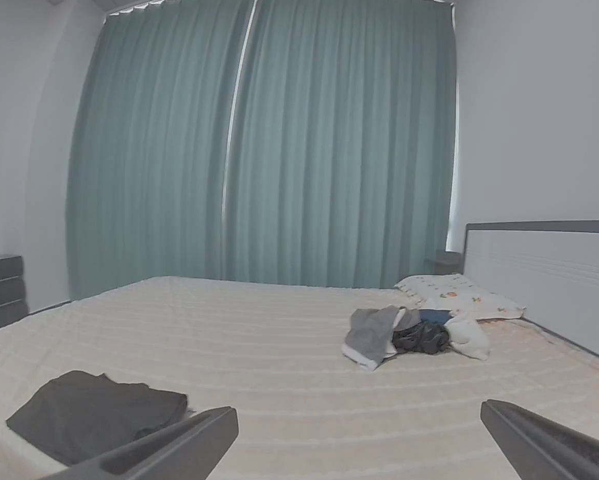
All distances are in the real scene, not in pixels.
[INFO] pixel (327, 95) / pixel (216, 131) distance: 87 centimetres
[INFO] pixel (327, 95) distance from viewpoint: 191 centimetres
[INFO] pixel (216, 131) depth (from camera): 200 centimetres
